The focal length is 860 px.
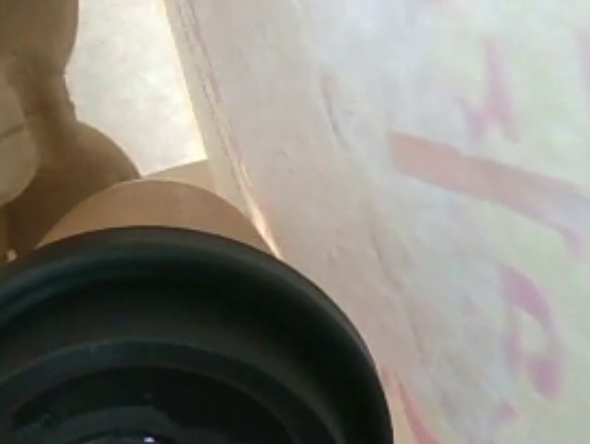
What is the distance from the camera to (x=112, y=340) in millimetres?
121

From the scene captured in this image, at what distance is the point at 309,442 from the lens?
0.128 m

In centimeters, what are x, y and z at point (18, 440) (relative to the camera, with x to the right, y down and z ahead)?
(-4.2, 3.3, 12.5)

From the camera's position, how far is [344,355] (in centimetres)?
13.8

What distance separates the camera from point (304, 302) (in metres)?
0.136

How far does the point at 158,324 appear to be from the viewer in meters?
0.125

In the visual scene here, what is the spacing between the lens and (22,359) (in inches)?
4.79

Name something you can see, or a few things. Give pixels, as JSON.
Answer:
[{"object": "takeout coffee", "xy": [149, 213]}]

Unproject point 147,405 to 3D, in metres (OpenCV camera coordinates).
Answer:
(-0.022, 0.028, 0.127)

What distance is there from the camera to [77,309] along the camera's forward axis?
0.421 ft

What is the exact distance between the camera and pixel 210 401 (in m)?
0.128
